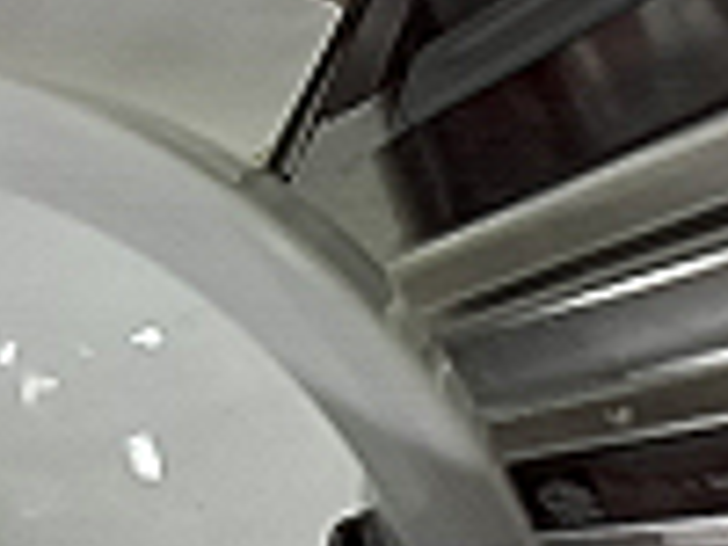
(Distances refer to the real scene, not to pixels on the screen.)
The Euclidean distance from pixel 3,98 to pixel 163,243 measures 3.7 cm.
In this image, the depth of pixel 98,316 is roughly 16.1 cm.
As the crow flies, pixel 469,425 to pixel 185,323 is 8.5 cm.
Of pixel 440,396 and pixel 185,323, the one farther from the camera is pixel 185,323.
The image puts pixel 469,425 at a depth of 10.4 cm.
As the crow flies, pixel 440,396 to pixel 389,382 is 0.9 cm.
